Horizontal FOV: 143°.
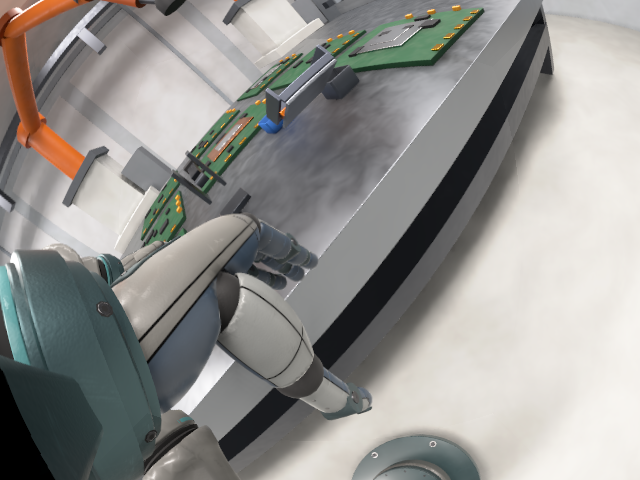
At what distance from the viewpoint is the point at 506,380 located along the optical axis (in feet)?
2.227

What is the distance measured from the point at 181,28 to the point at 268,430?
381.7 centimetres

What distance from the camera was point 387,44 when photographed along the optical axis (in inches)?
24.11

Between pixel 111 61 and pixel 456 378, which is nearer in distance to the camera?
pixel 456 378

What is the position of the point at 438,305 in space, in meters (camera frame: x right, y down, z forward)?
(0.518, 0.286, 1.014)

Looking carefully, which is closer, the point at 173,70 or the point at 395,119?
the point at 395,119

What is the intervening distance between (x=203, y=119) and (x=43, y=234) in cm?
276.7

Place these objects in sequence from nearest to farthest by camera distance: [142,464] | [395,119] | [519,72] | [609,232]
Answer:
[142,464], [395,119], [609,232], [519,72]

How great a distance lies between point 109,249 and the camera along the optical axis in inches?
105.02

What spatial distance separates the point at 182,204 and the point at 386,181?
0.949m

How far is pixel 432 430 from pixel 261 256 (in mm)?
1044

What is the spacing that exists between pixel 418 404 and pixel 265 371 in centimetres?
106.1

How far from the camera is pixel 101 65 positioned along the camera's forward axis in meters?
1.714

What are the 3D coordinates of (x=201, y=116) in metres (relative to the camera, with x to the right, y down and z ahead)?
(-1.493, -1.556, 2.735)

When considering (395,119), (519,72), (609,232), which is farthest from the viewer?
(519,72)

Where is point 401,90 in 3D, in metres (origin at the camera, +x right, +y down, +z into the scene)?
(0.177, -0.325, 0.472)

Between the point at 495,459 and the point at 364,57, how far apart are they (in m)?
1.477

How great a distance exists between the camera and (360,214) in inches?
14.78

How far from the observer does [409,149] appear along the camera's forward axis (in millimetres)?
377

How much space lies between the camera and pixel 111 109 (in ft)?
6.720

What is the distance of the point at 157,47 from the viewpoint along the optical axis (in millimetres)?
2015

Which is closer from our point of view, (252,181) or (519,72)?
(252,181)

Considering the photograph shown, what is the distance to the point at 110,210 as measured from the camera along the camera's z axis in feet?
5.499
